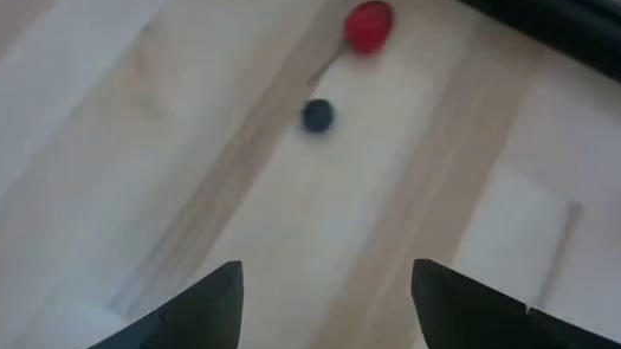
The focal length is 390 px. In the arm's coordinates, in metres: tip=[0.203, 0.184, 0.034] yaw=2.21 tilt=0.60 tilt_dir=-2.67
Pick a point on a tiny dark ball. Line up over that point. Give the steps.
Tiny dark ball: pixel (317, 115)
Going straight down, the gripper lands at: (304, 281)
Error right in the image ≈ 0.006 m
Error up in the image ≈ 0.072 m
Image right, in the arm's axes = (cos(yaw), sin(yaw)) = (cos(2.21), sin(2.21)) = (-0.597, 0.803)
Image up, in the arm's axes = (-sin(yaw), cos(yaw)) = (-0.803, -0.597)
Move = error right * image right + error up * image up = 0.006 * (-0.597, 0.803) + 0.072 * (-0.803, -0.597) = (-0.061, -0.038) m
New position = tip + move = (0.203, 0.184) + (-0.061, -0.038) = (0.142, 0.146) m
Distance to move = sqrt((-0.061)^2 + (-0.038)^2) = 0.072 m
Lined up to begin with (within 0.02 m)? 0.072 >= 0.02, so no
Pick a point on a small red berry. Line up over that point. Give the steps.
Small red berry: pixel (369, 26)
Going straight down, the gripper lands at: (304, 281)
Error right in the image ≈ 0.030 m
Error up in the image ≈ 0.114 m
Image right, in the arm's axes = (cos(yaw), sin(yaw)) = (cos(2.21), sin(2.21)) = (-0.597, 0.803)
Image up, in the arm's axes = (-sin(yaw), cos(yaw)) = (-0.803, -0.597)
Move = error right * image right + error up * image up = 0.030 * (-0.597, 0.803) + 0.114 * (-0.803, -0.597) = (-0.109, -0.044) m
New position = tip + move = (0.203, 0.184) + (-0.109, -0.044) = (0.094, 0.140) m
Distance to move = sqrt((-0.109)^2 + (-0.044)^2) = 0.118 m
Lined up to begin with (within 0.02 m)? 0.118 >= 0.02, so no
